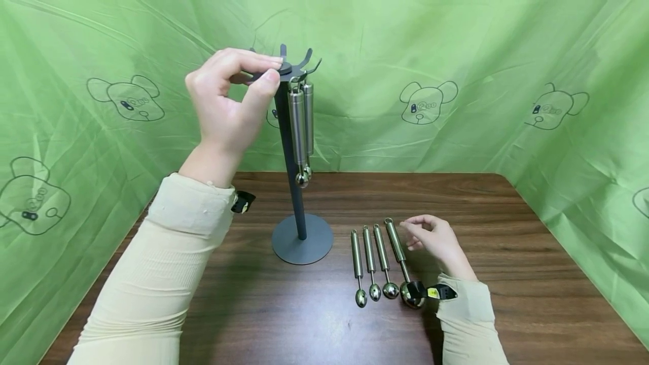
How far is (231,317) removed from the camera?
16.50 inches

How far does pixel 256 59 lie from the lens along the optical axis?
0.214 metres

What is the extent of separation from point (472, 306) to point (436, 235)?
0.393 ft

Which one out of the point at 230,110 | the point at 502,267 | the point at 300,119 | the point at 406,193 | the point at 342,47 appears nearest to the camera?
the point at 230,110

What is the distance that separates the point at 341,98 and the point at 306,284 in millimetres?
425

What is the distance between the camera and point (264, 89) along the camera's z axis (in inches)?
7.38

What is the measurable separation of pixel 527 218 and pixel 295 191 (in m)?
0.603

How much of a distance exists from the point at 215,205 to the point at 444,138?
1.910 feet

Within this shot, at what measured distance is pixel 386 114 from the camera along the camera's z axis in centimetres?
53.8

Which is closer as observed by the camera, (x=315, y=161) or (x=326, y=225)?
(x=326, y=225)

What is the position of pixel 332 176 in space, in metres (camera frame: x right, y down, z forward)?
(0.018, -0.017, 0.687)

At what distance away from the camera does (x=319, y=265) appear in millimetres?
494

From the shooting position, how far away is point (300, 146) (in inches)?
11.29

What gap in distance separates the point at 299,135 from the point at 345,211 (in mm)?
360

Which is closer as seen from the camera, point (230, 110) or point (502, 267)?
point (230, 110)

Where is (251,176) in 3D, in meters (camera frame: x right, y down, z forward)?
(-0.218, -0.019, 0.685)

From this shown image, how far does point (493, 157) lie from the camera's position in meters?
0.676

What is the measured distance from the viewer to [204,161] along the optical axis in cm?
22.8

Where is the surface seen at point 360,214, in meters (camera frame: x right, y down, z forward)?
(0.086, 0.090, 0.586)

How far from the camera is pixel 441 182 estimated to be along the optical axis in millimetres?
690

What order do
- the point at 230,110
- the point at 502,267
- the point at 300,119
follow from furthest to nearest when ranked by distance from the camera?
the point at 502,267, the point at 300,119, the point at 230,110

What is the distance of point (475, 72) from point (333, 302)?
572 mm

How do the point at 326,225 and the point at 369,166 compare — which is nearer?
the point at 326,225
